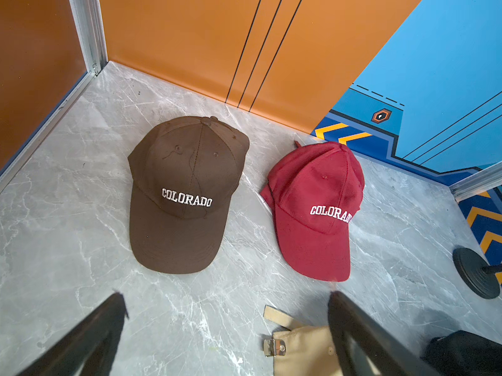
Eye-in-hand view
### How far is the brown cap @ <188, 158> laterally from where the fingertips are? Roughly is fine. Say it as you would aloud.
Left fifty-six millimetres

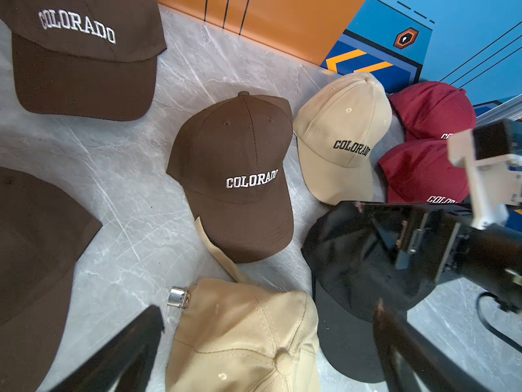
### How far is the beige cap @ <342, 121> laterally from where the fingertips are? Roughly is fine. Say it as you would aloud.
Right one hundred twenty-six millimetres

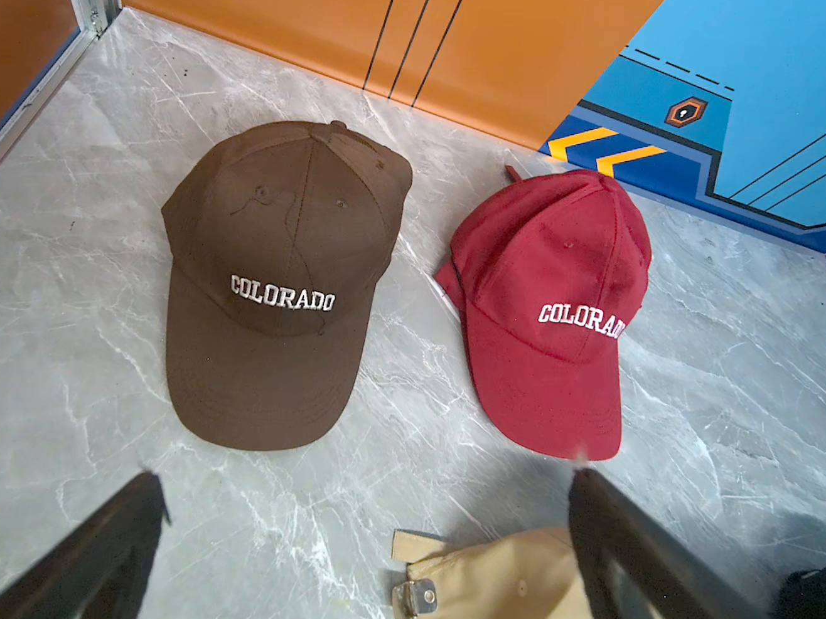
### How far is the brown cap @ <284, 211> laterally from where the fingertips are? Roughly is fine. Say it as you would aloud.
Left fifty-seven millimetres

